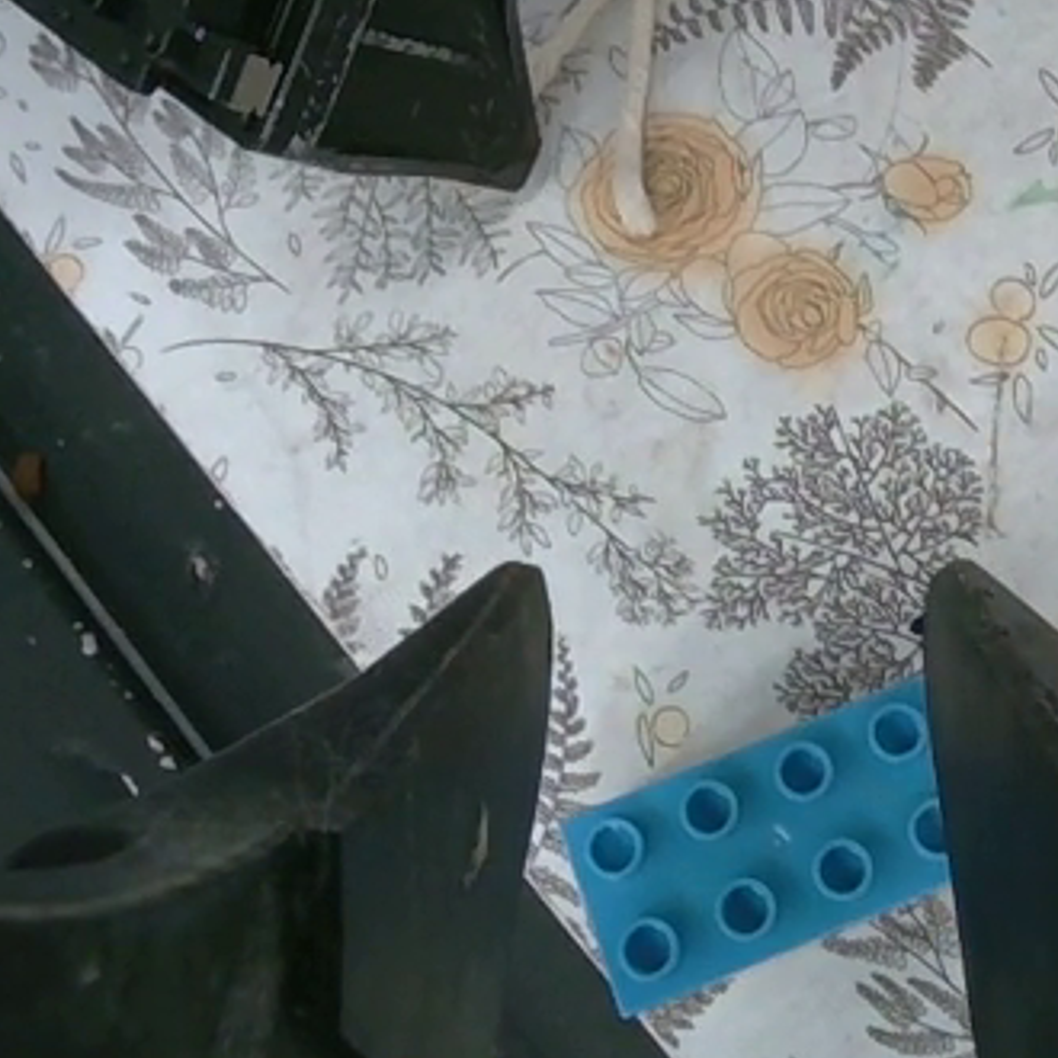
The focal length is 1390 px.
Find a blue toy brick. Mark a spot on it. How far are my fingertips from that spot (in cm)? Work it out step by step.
Where the fingertips would meet: at (733, 594), depth ≈ 14.9 cm
Blue toy brick: at (780, 841), depth ≈ 21.7 cm
Ahead = object depth − fingertip depth = 21.7 − 14.9 = 6.8 cm
Right of the fingertips ≈ 0.7 cm
Down from the fingertips ≈ 4.7 cm
Distance = √(ahead² + right² + down²) = √(6.8² + 0.7² + 4.7²) = 8.3 cm
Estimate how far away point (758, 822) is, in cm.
21.9
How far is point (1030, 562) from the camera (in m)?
0.269
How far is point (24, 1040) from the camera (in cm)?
4.9
